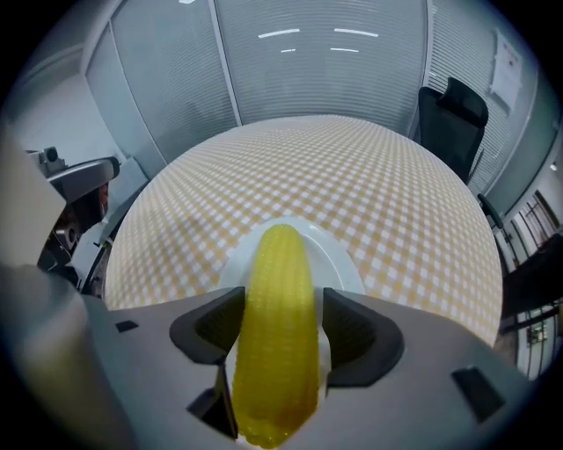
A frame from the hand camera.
Which one is closer to the lens, pixel x=316, y=252 or pixel x=349, y=135, in this image?
pixel x=316, y=252
Can you see whether the small white plate at x=339, y=259 or the yellow corn cob at x=276, y=263 is farther from the camera?
the small white plate
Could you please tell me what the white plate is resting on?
A table with a checked tablecloth
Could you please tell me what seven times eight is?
Fifty-six
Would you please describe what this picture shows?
A gripper holds a yellow corn cob above a white plate on a table with a checked cloth, with a black chair and glass partitions with blinds in the background.
how far away is pixel x=252, y=170 from the camera in this shot
No need to be exact.
276 mm
